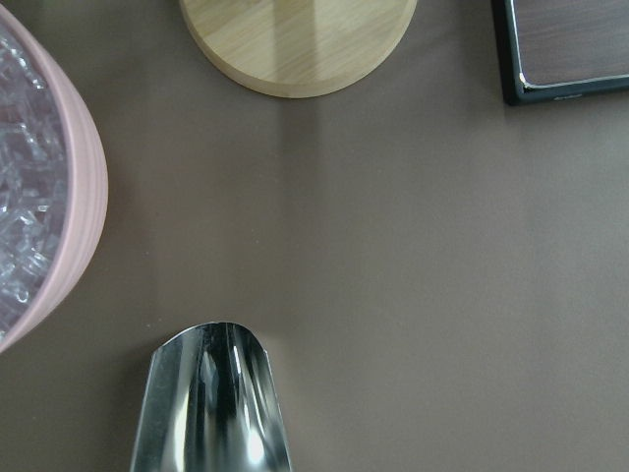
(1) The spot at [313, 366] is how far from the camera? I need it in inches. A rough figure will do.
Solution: about 12 in
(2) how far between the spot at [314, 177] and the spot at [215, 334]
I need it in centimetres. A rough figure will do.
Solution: about 12 cm
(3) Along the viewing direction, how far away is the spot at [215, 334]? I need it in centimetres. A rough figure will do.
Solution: about 29 cm
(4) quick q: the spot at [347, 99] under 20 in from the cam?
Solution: yes
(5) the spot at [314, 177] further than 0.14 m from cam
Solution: yes
